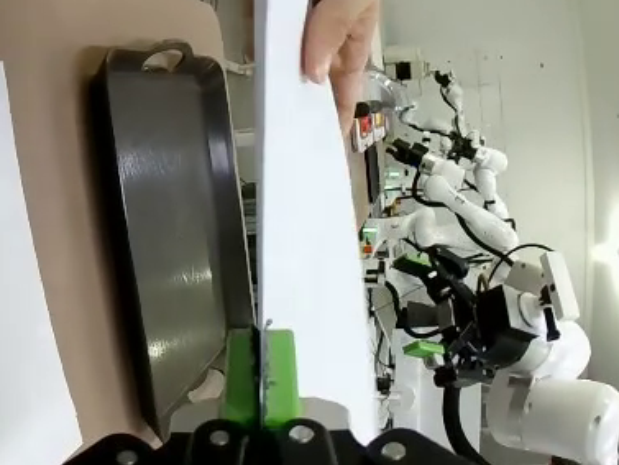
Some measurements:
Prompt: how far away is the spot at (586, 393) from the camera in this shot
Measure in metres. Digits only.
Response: 0.622

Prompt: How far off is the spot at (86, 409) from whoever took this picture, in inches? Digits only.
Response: 18.4

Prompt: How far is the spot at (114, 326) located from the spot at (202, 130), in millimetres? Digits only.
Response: 300

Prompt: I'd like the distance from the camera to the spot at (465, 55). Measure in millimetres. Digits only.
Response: 4774

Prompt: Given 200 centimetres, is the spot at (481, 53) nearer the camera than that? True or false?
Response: false

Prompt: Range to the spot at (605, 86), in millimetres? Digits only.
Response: 4310

